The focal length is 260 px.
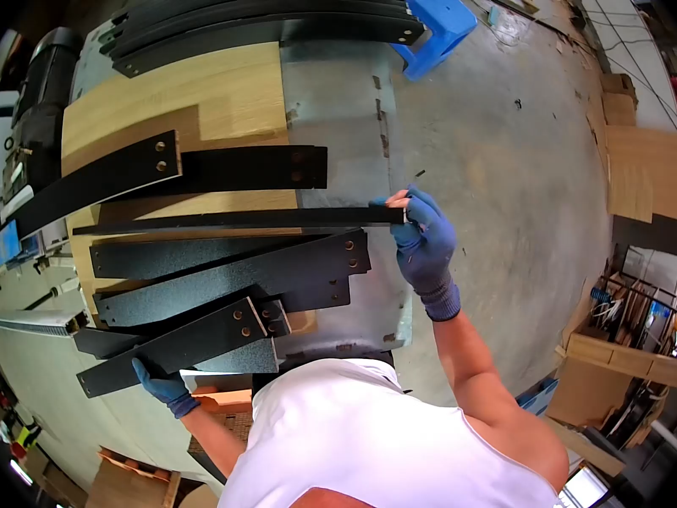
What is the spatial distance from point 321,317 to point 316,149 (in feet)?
1.091

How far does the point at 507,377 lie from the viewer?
2.017 metres

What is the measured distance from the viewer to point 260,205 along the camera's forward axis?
44.0cm

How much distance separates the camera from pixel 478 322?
1659 mm

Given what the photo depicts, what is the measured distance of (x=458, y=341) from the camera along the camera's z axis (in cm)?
33.5

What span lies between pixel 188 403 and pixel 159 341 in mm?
130

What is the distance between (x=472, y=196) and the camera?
140.7 centimetres

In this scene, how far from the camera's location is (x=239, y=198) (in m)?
0.431

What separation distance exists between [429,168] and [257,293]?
1.219 meters

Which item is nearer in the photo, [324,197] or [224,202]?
[224,202]

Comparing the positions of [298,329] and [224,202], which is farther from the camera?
[298,329]

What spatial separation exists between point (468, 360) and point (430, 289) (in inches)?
5.46

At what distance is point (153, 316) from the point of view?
41.3 centimetres

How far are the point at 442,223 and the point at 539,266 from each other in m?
2.220

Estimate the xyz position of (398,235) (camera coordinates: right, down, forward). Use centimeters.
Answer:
(6.7, -2.0, 28.6)

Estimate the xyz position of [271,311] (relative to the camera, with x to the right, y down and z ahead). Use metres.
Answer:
(-0.121, 0.103, 0.450)

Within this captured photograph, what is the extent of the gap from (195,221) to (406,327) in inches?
19.77

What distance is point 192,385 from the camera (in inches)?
52.67

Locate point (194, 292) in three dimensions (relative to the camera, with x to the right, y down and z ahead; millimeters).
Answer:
(-263, 72, 421)

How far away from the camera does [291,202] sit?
45.4 centimetres
